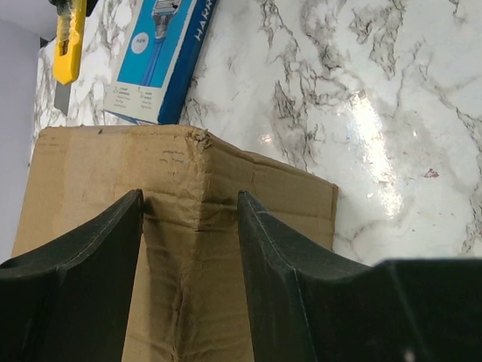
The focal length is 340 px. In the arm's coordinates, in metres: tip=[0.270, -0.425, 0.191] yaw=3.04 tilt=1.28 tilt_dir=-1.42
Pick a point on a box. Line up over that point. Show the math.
Box: at (173, 10)
Spot straight below the gripper: (189, 199)
Gap right in the picture ≈ -0.145 m
Gap up in the picture ≈ 0.266 m
Picture right, in the arm's axes = (cos(yaw), sin(yaw)) = (cos(3.04), sin(3.04)) = (-0.995, 0.101)
Picture up, in the arm's axes = (-sin(yaw), cos(yaw)) = (-0.101, -0.995)
Move = gap right × picture right + gap up × picture up = -0.145 × (-0.995, 0.101) + 0.266 × (-0.101, -0.995) = (0.117, -0.279) m
Target = tip + move = (0.270, -0.425) + (0.117, -0.279) = (0.387, -0.704) m
Distance to move = √(0.117² + (-0.279)²) = 0.303 m
Lined up before moving (within 0.02 m)? 0.303 ≥ 0.02, so no
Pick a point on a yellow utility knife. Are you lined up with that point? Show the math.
Yellow utility knife: at (71, 24)
Spot straight below the gripper: (189, 199)
Gap right in the picture ≈ -0.074 m
Gap up in the picture ≈ 0.112 m
Picture right, in the arm's axes = (cos(yaw), sin(yaw)) = (cos(3.04), sin(3.04)) = (-0.995, 0.101)
Picture up, in the arm's axes = (-sin(yaw), cos(yaw)) = (-0.101, -0.995)
Move = gap right × picture right + gap up × picture up = -0.074 × (-0.995, 0.101) + 0.112 × (-0.101, -0.995) = (0.062, -0.119) m
Target = tip + move = (0.270, -0.425) + (0.062, -0.119) = (0.332, -0.544) m
Distance to move = √(0.062² + (-0.119)²) = 0.134 m
Lined up (within 0.02 m)? 0.134 ≥ 0.02, so no
